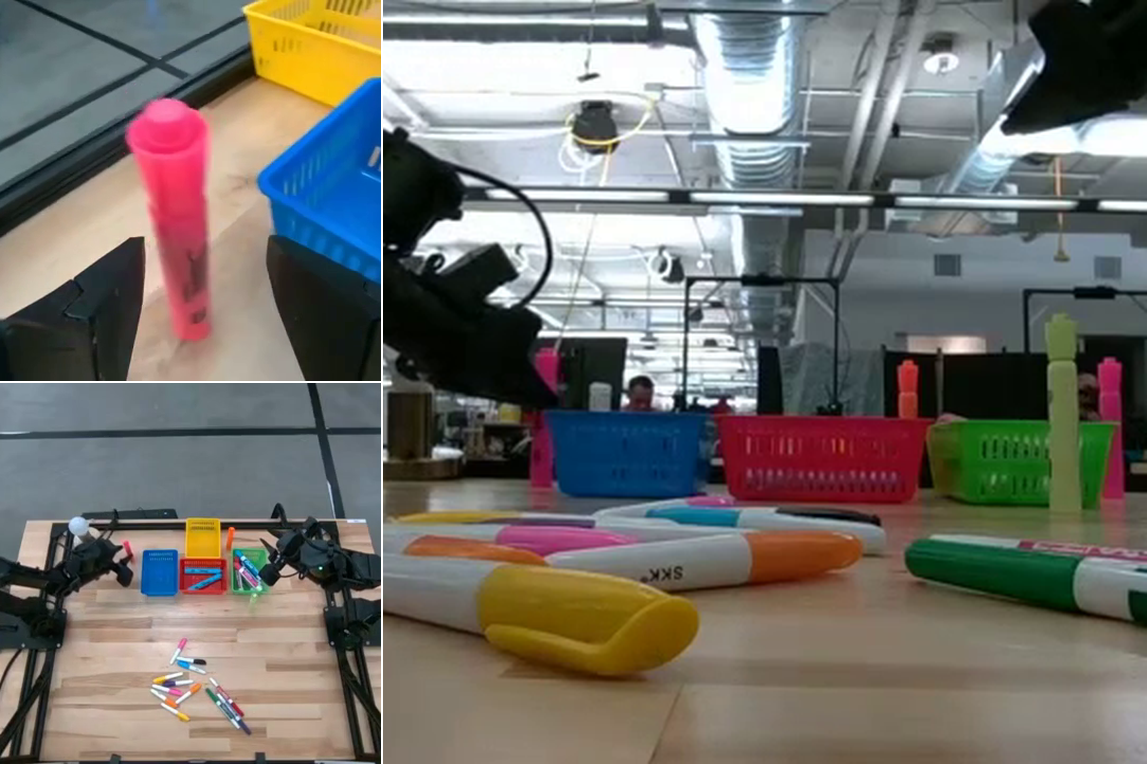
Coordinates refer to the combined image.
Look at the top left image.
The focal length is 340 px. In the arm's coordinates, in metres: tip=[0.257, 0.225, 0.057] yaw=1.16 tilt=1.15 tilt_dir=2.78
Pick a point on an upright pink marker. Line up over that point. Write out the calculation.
Upright pink marker: pixel (178, 213)
Spot straight below the gripper: (209, 253)
Error right in the picture: about -0.007 m
Error up in the picture: about -0.005 m (measured in the arm's xy plane; from this camera angle, the point appears above the landing spot)
Picture right, in the arm's axes = (cos(yaw), sin(yaw)) = (cos(1.16), sin(1.16)) = (0.399, 0.917)
Picture up, in the arm's axes = (-sin(yaw), cos(yaw)) = (-0.917, 0.399)
Move = error right * picture right + error up * picture up = -0.007 * (0.399, 0.917) + (-0.005) * (-0.917, 0.399) = (0.002, -0.008) m
Goal = tip + move = (0.257, 0.225) + (0.002, -0.008) = (0.259, 0.217) m
Distance to move = sqrt(0.002^2 + (-0.008)^2) = 0.008 m
Lined up to begin with (within 0.02 m)? 0.008 < 0.02, so yes
